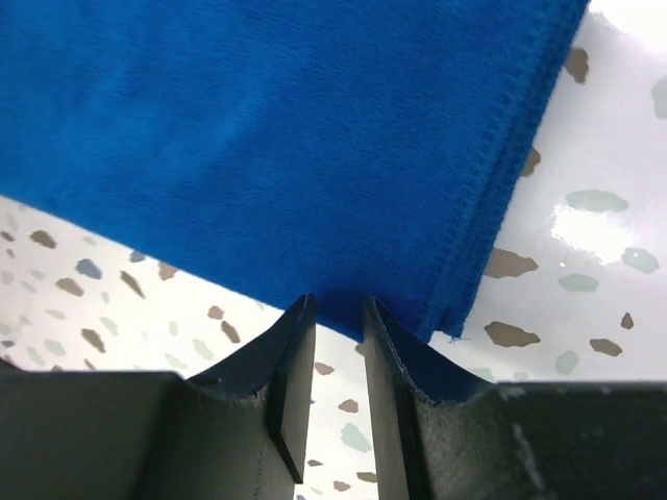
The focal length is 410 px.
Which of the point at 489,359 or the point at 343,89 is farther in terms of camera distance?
the point at 489,359

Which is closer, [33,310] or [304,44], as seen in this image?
[304,44]

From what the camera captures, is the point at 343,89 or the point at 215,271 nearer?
the point at 343,89

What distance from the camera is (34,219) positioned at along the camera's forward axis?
0.22 meters

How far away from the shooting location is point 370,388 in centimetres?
12.4

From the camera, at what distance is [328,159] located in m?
0.14

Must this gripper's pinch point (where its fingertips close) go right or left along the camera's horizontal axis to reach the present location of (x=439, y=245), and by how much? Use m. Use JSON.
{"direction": "right", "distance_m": 0.034}

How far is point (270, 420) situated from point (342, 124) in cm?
9.6

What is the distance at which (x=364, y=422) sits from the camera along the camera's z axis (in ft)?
0.67

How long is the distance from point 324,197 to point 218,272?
0.197ft

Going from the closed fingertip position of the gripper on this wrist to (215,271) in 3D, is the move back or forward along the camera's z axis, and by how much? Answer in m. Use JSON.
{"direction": "forward", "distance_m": 0.022}

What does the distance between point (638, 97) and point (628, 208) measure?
0.03m

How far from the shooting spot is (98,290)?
0.759ft

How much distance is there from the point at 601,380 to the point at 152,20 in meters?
0.20

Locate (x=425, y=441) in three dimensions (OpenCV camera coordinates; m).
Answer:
(0.011, 0.024, 0.053)

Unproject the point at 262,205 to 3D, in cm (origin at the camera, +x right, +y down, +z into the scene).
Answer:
(-2.9, -1.9, 15.2)

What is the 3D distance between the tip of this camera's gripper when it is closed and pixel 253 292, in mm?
40

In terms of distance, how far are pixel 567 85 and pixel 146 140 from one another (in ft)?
0.47

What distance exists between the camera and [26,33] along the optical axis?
15.7cm

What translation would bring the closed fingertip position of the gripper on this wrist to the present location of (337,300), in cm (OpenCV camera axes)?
(0.0, -0.1, 0.8)

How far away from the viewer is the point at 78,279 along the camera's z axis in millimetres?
234

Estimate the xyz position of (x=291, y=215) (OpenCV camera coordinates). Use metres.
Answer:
(-0.018, -0.015, 0.150)

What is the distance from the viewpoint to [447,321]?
0.488 ft

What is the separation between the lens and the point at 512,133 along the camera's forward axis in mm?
119

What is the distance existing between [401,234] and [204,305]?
115 mm

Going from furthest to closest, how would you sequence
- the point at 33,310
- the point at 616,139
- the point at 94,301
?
the point at 33,310 → the point at 94,301 → the point at 616,139

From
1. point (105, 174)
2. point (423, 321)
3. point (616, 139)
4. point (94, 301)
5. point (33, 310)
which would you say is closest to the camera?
point (616, 139)
